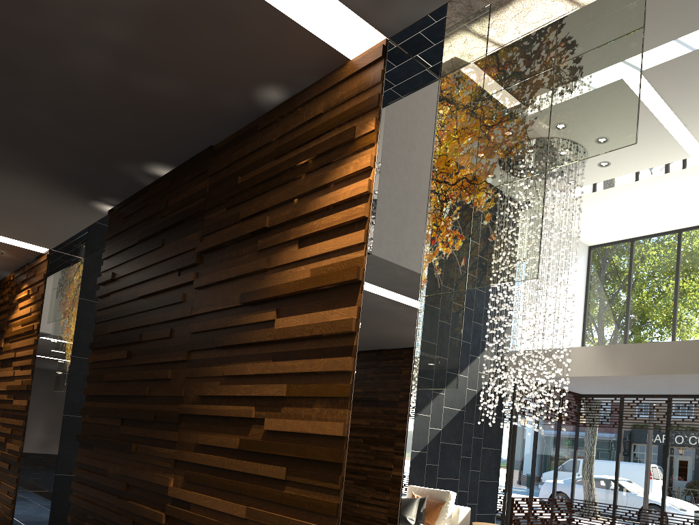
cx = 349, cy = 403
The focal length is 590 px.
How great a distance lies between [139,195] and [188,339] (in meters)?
1.37

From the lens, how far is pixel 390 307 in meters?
2.22

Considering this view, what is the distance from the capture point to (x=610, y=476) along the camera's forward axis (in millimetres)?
11462

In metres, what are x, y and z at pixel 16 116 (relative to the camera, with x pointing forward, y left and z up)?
(3.05, 1.72, 1.49)

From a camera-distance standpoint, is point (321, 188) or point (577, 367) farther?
point (577, 367)

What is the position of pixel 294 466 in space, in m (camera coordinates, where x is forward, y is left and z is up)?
(2.28, 0.21, -0.24)

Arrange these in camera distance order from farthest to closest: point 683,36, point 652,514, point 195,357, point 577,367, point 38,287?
point 652,514
point 577,367
point 683,36
point 38,287
point 195,357

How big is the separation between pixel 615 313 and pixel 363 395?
36.5 ft

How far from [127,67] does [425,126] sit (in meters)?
1.32

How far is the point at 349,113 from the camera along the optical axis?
7.47 ft

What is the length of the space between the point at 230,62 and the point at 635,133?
1837mm

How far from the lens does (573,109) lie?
2.96 meters

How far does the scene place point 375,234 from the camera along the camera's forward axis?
2.16 meters

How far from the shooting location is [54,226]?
4754 millimetres

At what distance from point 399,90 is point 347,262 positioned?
0.69 meters

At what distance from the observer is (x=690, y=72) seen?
6785mm

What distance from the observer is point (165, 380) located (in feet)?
10.6

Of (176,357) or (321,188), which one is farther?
(176,357)

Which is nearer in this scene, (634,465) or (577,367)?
(577,367)

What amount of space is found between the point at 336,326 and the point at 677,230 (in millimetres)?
11267

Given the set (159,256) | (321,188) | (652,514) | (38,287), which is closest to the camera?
(321,188)

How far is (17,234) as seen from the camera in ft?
16.6

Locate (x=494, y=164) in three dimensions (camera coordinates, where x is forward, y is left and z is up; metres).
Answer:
(3.29, -0.81, 1.34)
